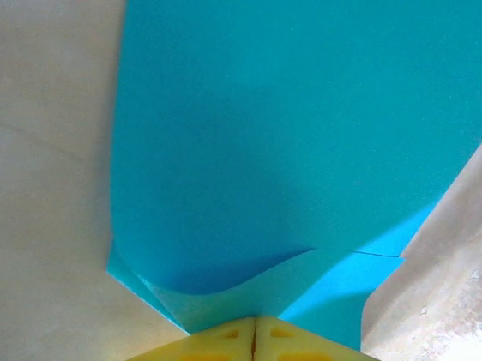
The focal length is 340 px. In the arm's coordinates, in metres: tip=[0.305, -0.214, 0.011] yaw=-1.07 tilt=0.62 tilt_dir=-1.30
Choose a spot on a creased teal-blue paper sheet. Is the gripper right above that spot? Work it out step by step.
Creased teal-blue paper sheet: at (292, 135)
Going straight down, the gripper lands at: (250, 329)
Gap right in the image ≈ 0.011 m
Gap up in the image ≈ 0.054 m
Image right, in the arm's axes = (cos(yaw), sin(yaw)) = (cos(-1.07), sin(-1.07)) = (0.480, -0.877)
Image up, in the arm's axes = (-sin(yaw), cos(yaw)) = (0.877, 0.480)
Move = gap right · image right + gap up · image up = 0.011 · (0.480, -0.877) + 0.054 · (0.877, 0.480) = (0.053, 0.016) m
Goal = tip + move = (0.305, -0.214) + (0.053, 0.016) = (0.358, -0.198) m
Distance to move = √(0.053² + 0.016²) = 0.055 m
Lined up (within 0.02 m)? 0.055 ≥ 0.02, so no
